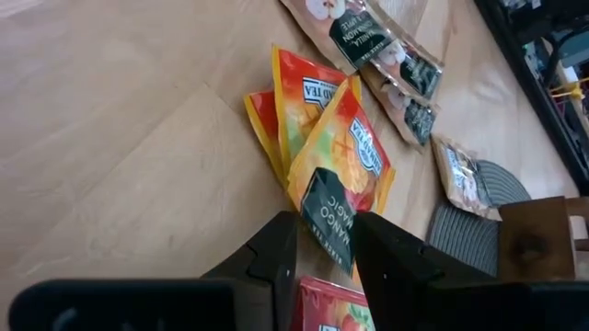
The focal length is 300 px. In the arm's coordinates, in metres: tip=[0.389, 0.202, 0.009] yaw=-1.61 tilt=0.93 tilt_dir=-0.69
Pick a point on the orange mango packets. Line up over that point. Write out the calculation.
Orange mango packets: at (336, 161)
Spot straight below the gripper: (324, 219)
Offset right in the picture ≈ 0.006 m
Offset up in the picture ≈ 0.024 m
Picture right, in the arm's axes = (cos(yaw), sin(yaw)) = (cos(-1.61), sin(-1.61)) = (-0.039, -0.999)
Picture up, in the arm's axes = (-sin(yaw), cos(yaw)) = (0.999, -0.039)
Move = offset right × picture right + offset up × picture up = 0.006 × (-0.039, -0.999) + 0.024 × (0.999, -0.039) = (0.024, -0.007) m
Goal = tip + move = (0.389, 0.202) + (0.024, -0.007) = (0.413, 0.195) m
Distance to move = √(0.024² + (-0.007)²) = 0.025 m
Lined up before moving (within 0.02 m)? 0.025 ≥ 0.02, so no
